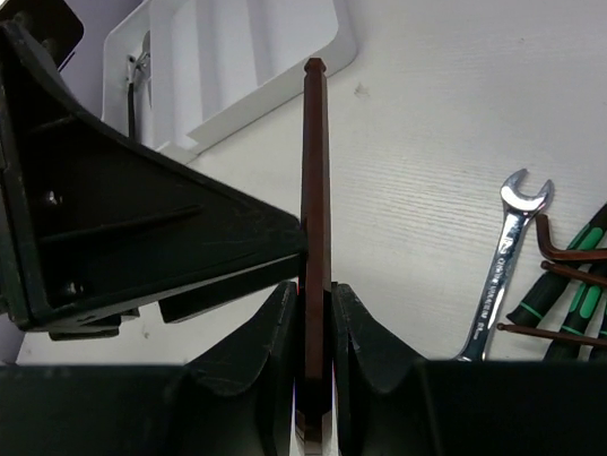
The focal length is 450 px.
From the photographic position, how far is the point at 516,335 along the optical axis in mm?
286

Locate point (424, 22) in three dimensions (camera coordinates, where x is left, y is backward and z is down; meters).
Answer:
(-0.108, -0.392, -0.183)

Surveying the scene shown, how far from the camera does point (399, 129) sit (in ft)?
1.243

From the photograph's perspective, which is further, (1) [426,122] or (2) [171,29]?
(2) [171,29]

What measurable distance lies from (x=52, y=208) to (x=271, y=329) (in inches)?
3.38

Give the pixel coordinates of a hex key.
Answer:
[315, 244]

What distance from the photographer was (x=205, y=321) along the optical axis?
459 millimetres

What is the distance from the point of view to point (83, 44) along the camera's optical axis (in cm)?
70.7

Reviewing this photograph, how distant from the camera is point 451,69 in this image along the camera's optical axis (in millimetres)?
364

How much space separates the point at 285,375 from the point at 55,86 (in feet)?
0.375

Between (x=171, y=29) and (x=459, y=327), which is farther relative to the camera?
(x=171, y=29)

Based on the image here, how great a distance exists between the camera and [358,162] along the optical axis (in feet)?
1.296

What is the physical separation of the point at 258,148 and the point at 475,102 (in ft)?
0.740

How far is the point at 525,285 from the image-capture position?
0.952ft

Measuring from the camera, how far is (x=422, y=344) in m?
0.321

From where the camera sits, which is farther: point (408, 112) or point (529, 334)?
point (408, 112)

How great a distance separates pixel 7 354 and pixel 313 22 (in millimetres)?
670

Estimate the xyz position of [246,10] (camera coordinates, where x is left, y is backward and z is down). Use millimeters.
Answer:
(67, -528, -257)
